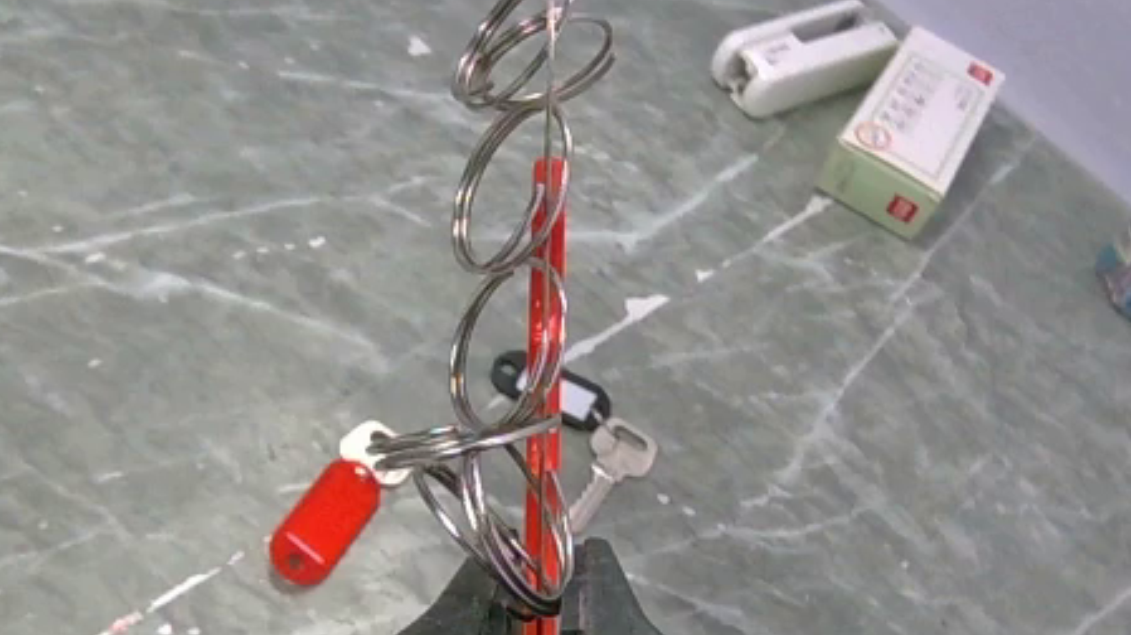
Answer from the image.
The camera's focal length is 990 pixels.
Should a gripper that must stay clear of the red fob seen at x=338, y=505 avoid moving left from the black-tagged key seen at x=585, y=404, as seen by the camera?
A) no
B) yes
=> B) yes
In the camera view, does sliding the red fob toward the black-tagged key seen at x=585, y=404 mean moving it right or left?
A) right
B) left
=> A) right
